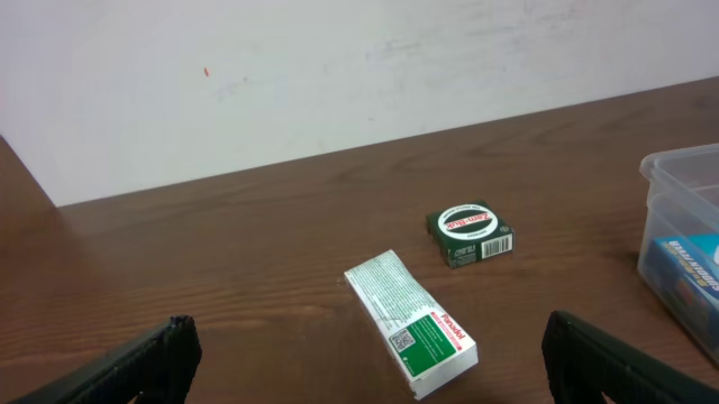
Left or right: which way must the jaws travel to line up with the container @ (680, 245)? Tell me briefly. Answer: Right, judging by the image.
The green Zam-Buk box @ (473, 235), left of the hand or right of it? Tell me briefly. Answer: Right!
Looking down the gripper's axis, how far ahead of the tips is the container @ (680, 245)? Use metres. Tell me briefly. Answer: 0.141m ahead.
